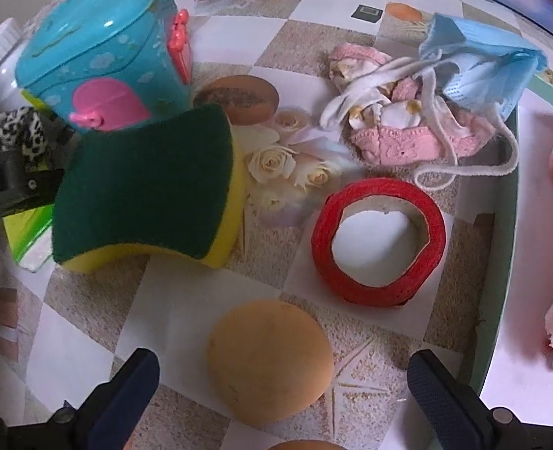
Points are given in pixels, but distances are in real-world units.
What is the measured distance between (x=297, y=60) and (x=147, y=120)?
9.8cm

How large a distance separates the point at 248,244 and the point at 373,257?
0.056 m

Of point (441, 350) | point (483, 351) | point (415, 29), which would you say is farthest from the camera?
point (415, 29)

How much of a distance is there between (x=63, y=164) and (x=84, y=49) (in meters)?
0.110

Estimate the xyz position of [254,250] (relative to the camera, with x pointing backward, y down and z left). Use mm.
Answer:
(-135, 11, 10)

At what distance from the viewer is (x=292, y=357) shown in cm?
11.1

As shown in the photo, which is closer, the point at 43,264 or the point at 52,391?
the point at 52,391

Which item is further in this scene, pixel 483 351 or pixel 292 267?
pixel 292 267

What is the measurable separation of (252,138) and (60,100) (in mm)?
107

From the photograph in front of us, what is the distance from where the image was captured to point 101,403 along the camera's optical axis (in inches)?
2.45

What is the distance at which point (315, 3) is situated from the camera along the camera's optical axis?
0.195 meters

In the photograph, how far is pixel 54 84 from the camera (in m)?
0.103

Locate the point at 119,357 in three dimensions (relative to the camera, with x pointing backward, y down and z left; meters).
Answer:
(-0.124, 0.063, 0.078)

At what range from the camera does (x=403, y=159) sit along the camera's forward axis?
0.121 m

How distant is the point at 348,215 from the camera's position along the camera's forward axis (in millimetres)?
131

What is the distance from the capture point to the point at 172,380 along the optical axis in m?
0.118

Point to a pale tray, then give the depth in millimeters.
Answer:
(497,231), 113 millimeters

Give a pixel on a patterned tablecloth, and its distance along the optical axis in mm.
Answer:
[378, 338], 115 mm

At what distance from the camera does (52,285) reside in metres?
0.142
